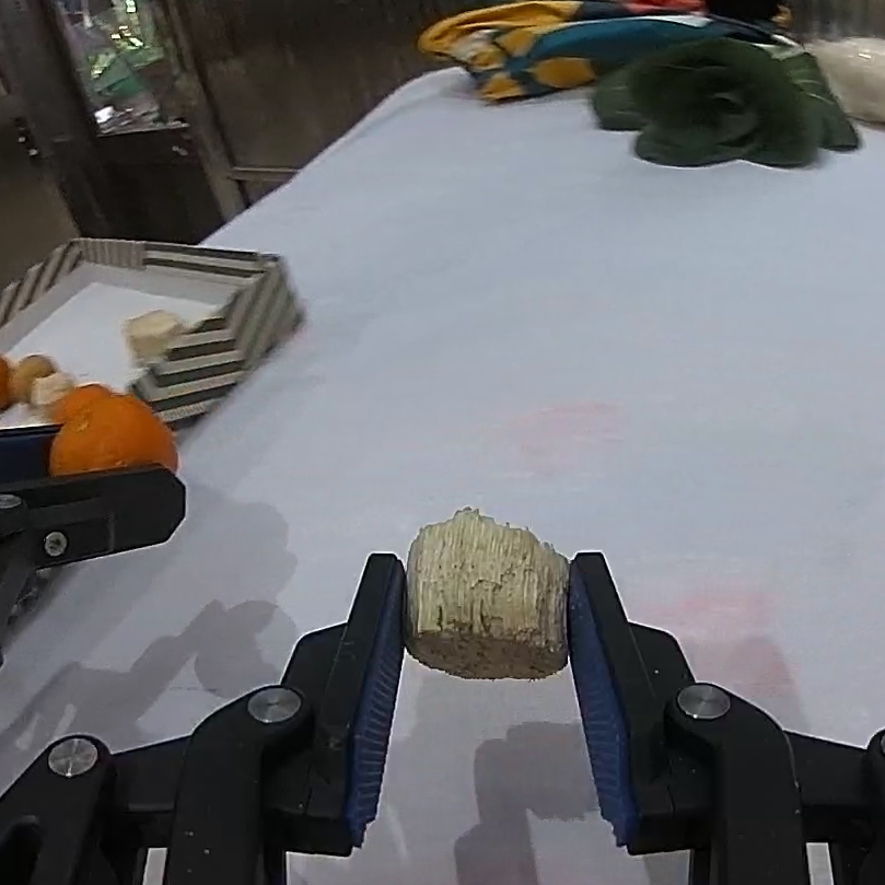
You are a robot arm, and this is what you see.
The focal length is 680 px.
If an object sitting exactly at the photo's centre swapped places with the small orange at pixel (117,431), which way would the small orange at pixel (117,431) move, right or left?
right

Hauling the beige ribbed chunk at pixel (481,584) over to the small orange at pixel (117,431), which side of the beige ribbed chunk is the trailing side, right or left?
right

